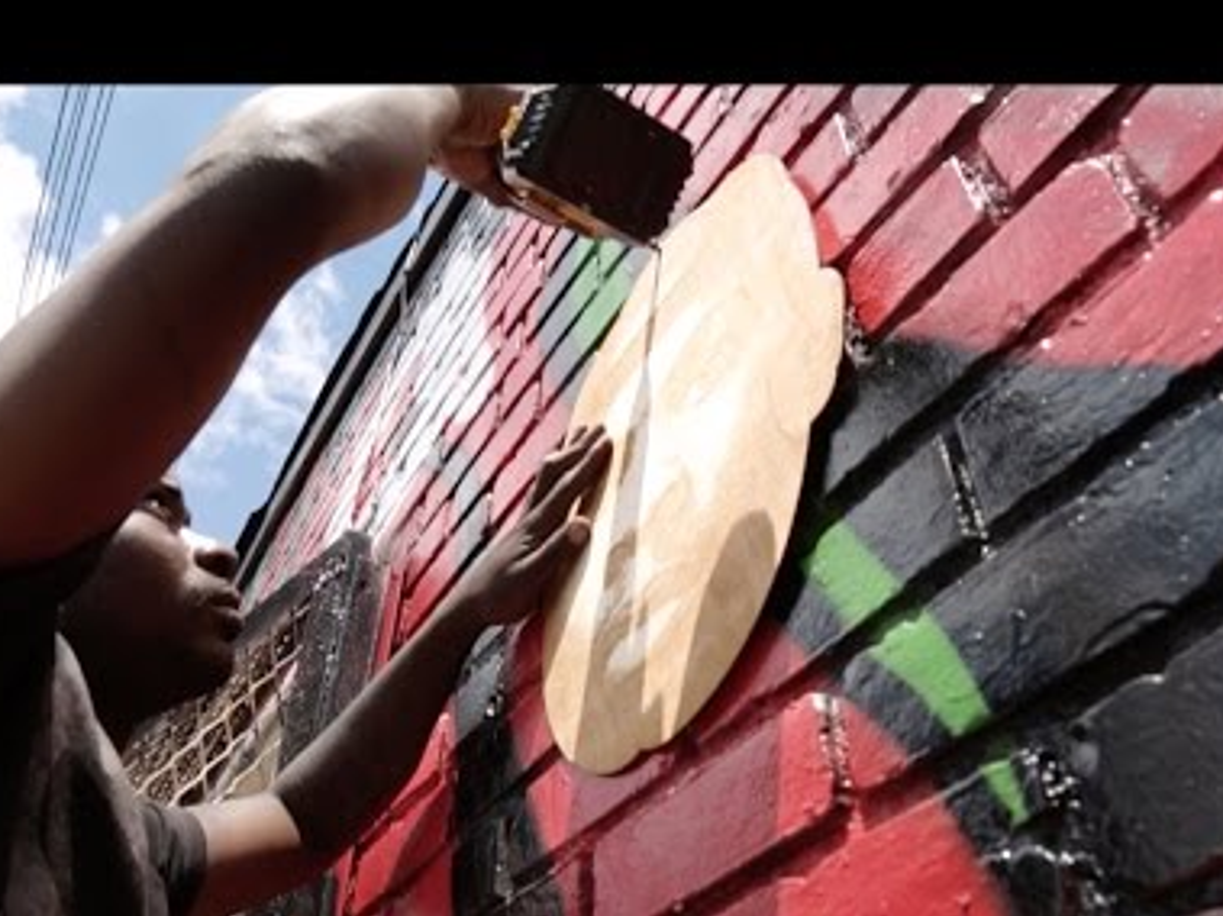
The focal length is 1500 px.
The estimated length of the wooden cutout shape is 460 mm.
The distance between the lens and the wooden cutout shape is 1086 mm.
